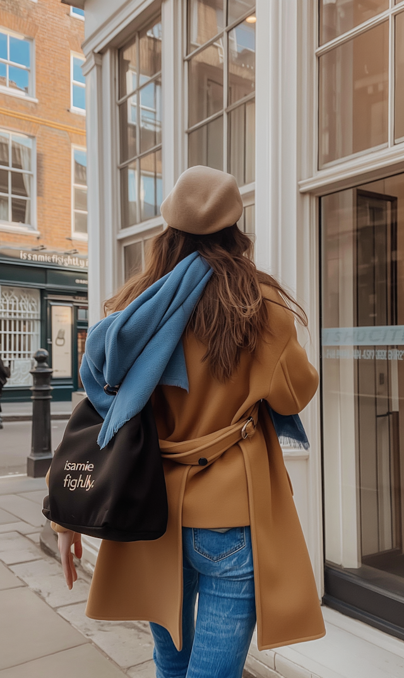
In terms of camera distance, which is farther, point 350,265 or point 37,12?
point 37,12

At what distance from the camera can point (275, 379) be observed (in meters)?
1.31

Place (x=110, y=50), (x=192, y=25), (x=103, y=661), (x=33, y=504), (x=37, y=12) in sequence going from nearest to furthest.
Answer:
(x=103, y=661)
(x=192, y=25)
(x=110, y=50)
(x=33, y=504)
(x=37, y=12)

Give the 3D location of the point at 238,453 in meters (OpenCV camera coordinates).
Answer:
(0.09, 0.28, 1.34)

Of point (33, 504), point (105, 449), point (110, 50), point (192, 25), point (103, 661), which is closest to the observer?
point (105, 449)

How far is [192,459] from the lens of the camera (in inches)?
52.6

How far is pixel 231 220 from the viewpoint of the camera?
139 cm

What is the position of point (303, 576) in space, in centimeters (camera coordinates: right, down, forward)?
(25, 58, 135)

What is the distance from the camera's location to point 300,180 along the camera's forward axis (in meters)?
2.70

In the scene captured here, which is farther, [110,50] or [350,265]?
[110,50]

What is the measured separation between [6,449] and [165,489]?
26.3ft

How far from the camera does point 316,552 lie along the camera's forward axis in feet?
8.94

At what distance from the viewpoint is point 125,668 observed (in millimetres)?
2549

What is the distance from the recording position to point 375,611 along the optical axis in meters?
2.51

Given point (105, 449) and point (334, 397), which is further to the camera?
point (334, 397)

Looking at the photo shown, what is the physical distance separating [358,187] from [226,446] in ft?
5.78

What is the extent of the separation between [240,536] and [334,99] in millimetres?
2188

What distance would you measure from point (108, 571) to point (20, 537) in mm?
3292

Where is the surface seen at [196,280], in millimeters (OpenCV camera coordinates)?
(-15, -142, 1333)

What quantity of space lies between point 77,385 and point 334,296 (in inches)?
573

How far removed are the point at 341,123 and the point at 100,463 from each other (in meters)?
2.07

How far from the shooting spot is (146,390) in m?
1.28

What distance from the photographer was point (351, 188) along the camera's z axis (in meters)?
2.64
